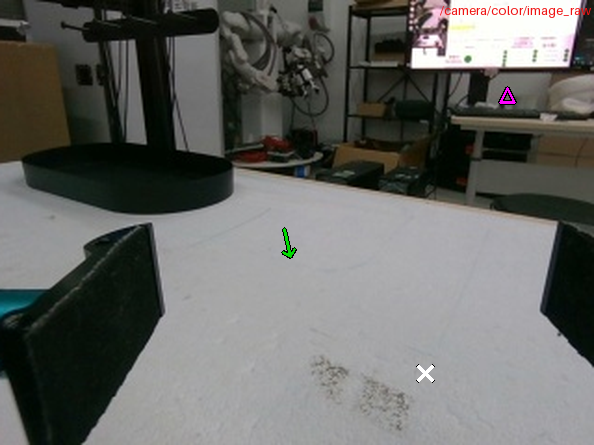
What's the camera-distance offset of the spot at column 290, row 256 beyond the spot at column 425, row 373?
approximately 0.12 meters

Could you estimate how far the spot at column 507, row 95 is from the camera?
approximately 2.80 meters

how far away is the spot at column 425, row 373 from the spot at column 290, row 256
approximately 0.14 meters

